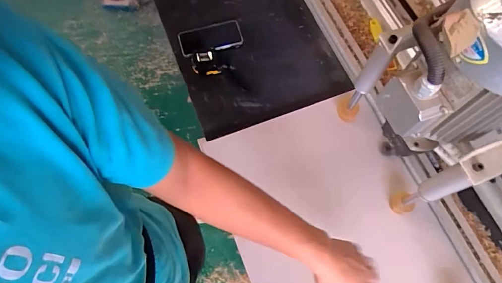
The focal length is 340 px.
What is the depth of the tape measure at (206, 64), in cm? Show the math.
Opposite edges: (192, 67), (220, 67)
Real size across the line of sight: about 6.8 cm
Apparent size = 220 - 192 = 28 px
Distance from the camera = focal length * real size / apparent size = 340 * 6.8 / 28 = 82.6 cm
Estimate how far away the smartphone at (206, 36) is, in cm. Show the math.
Opposite edges: (179, 45), (241, 31)
Real size across the line of sight: about 15.6 cm
Apparent size = sqrt((241 - 179)^2 + (45 - 31)^2) = 64 px
Distance from the camera = focal length * real size / apparent size = 340 * 15.6 / 64 = 82.9 cm
